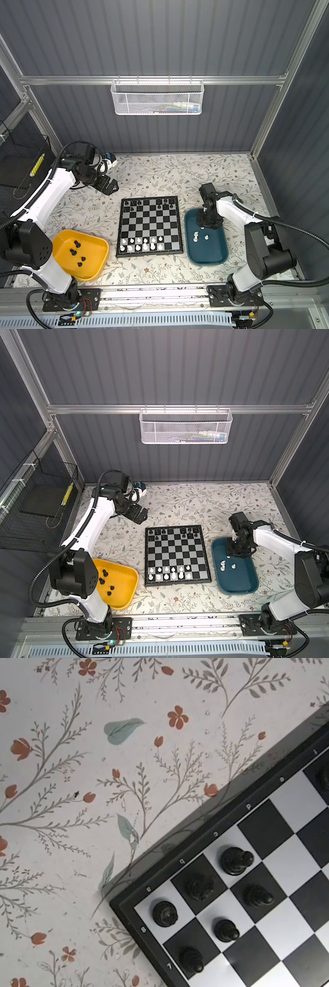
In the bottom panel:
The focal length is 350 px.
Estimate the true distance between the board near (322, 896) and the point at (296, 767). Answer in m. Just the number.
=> 0.092
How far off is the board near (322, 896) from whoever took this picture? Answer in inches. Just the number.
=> 10.9
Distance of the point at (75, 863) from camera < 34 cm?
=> Yep.
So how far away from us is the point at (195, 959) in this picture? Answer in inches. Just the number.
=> 9.5
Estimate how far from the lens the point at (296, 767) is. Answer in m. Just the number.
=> 0.288
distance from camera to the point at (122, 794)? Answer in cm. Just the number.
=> 28.2
